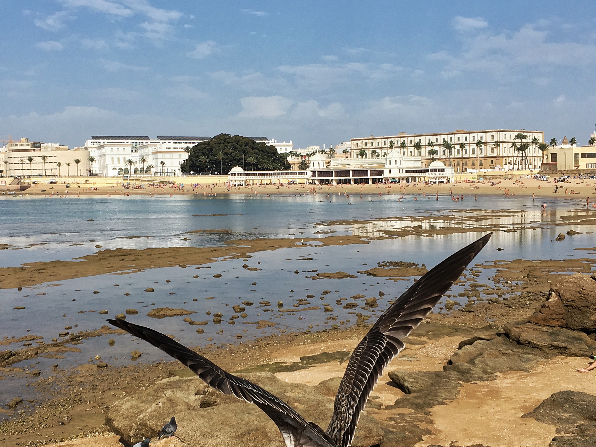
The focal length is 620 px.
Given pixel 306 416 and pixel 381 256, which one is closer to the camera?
pixel 306 416

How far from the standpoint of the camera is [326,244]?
4089 centimetres

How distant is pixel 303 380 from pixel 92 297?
1321cm

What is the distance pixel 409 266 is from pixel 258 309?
11.5 meters

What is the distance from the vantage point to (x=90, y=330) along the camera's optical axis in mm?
17779

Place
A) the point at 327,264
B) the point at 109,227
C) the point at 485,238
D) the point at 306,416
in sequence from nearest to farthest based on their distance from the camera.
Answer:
1. the point at 485,238
2. the point at 306,416
3. the point at 327,264
4. the point at 109,227

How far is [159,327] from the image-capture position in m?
18.1

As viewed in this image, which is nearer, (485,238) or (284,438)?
(284,438)

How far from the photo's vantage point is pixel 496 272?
28001 mm

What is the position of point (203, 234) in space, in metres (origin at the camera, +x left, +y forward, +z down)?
(7.74, 50.32, 0.93)

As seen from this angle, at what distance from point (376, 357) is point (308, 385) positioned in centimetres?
565

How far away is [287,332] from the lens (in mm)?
17646

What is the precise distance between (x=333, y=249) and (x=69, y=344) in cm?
2331

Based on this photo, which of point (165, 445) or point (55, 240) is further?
point (55, 240)

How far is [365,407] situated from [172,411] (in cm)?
354

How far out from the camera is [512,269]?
2858 centimetres

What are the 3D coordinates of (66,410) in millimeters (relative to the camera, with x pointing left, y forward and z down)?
(4441, 11377, 3592)

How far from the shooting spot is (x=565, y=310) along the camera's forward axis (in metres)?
14.7

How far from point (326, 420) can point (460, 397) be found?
316 cm

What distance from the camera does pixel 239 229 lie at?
178 ft

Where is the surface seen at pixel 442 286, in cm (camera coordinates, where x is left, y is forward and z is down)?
(-138, 605, 61)

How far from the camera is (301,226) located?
5664 cm

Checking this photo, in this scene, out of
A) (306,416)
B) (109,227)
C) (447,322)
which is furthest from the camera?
(109,227)
